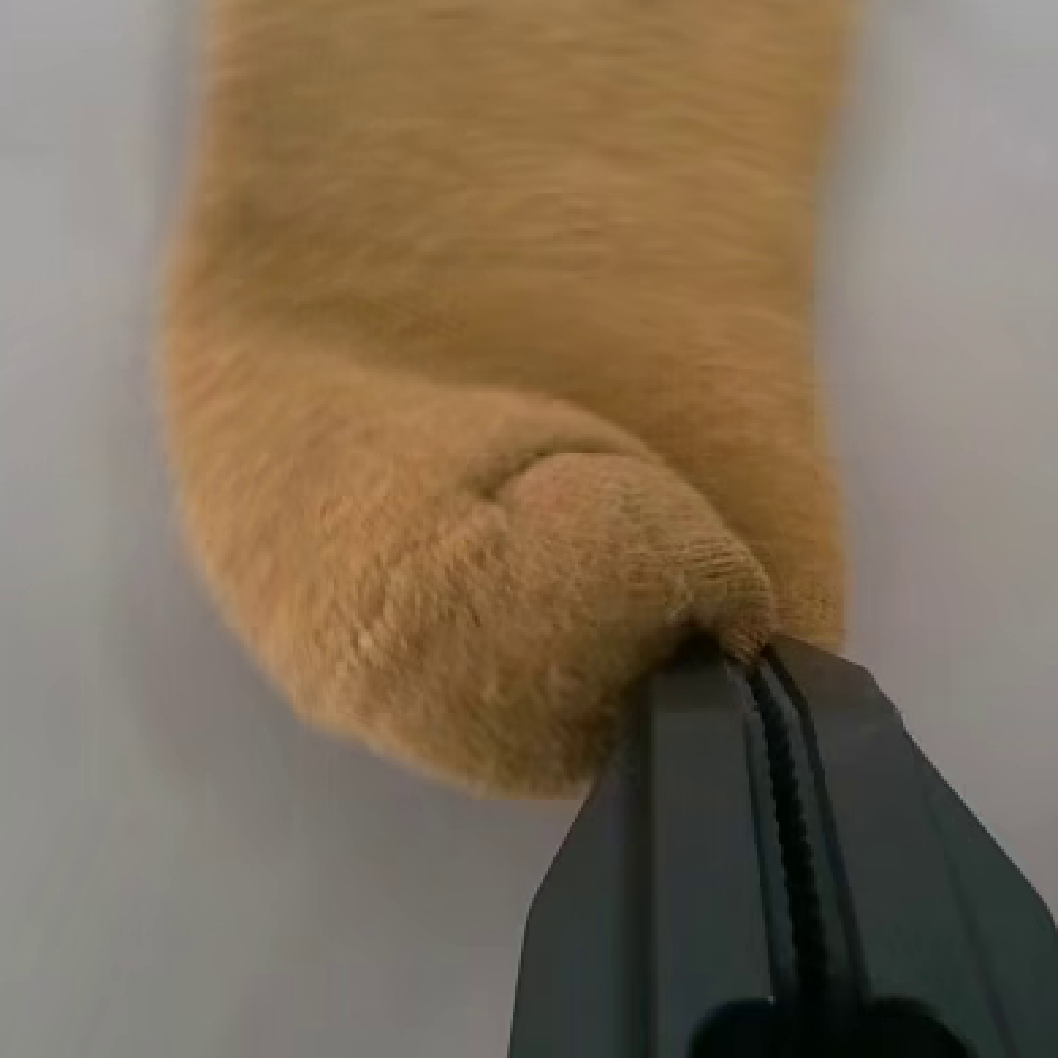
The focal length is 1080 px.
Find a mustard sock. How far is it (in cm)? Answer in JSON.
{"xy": [505, 340], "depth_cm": 11.7}
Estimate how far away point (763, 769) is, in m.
0.07
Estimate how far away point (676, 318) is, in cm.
12.8
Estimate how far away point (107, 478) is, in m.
0.10
